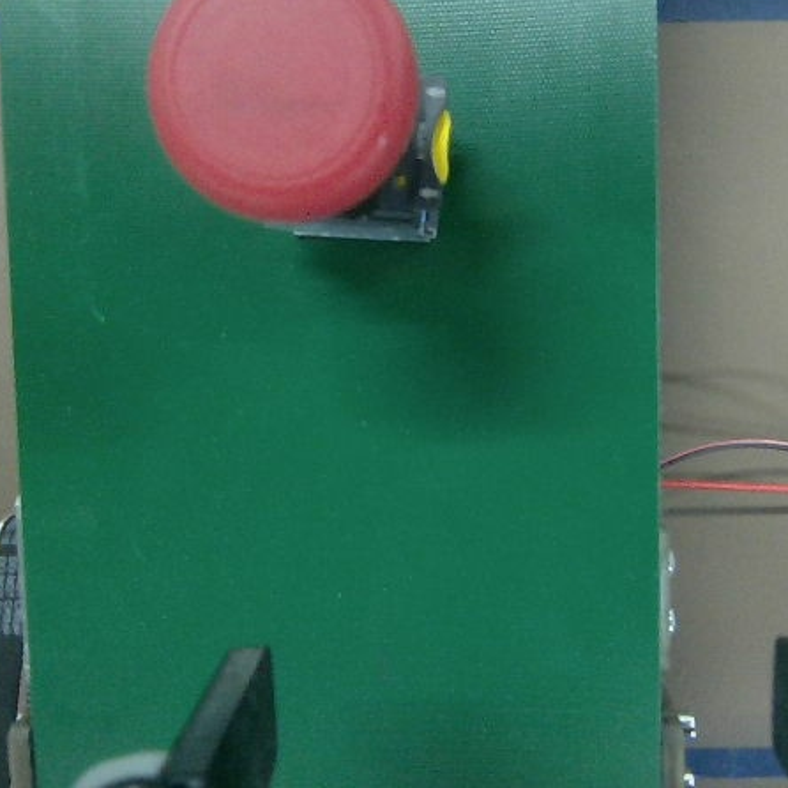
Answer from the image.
1. In the approach direction, what's the distance between the fingertips and the yellow button at column 440, row 143? Use m.
Only counting the approach direction, the yellow button at column 440, row 143 is forward of the fingertip plane by 0.012 m.
2. As seen by the hand camera, should the hand move up or down to line up on the red button at column 283, row 71?
To line up on the red button at column 283, row 71, the camera view shows the gripper should go up.
3. In tool terms, how much left/right and up/down until the tool tip points at the yellow button at column 440, row 143? Use m.
You point straight at the yellow button at column 440, row 143 after moving 0.015 m left and 0.100 m up.
